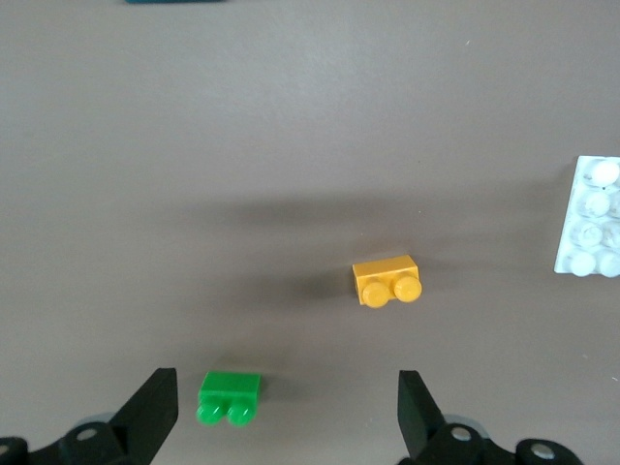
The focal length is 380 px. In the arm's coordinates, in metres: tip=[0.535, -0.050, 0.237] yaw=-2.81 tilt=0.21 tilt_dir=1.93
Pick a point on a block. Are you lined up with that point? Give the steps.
Block: pixel (386, 280)
Going straight down, the gripper lands at: (301, 229)
Offset right in the picture: about 0.084 m
Offset up in the picture: about -0.044 m
Picture right, in the arm's axes = (cos(yaw), sin(yaw)) = (cos(-2.81), sin(-2.81)) = (-0.946, -0.326)
Picture up, in the arm's axes = (-sin(yaw), cos(yaw)) = (0.326, -0.946)
Move = offset right * picture right + offset up * picture up = 0.084 * (-0.946, -0.326) + (-0.044) * (0.326, -0.946) = (-0.094, 0.014) m
Target = tip + move = (0.535, -0.050) + (-0.094, 0.014) = (0.441, -0.036) m
Distance to move = sqrt((-0.094)^2 + 0.014^2) = 0.095 m
Lined up (within 0.02 m)? 0.095 >= 0.02, so no
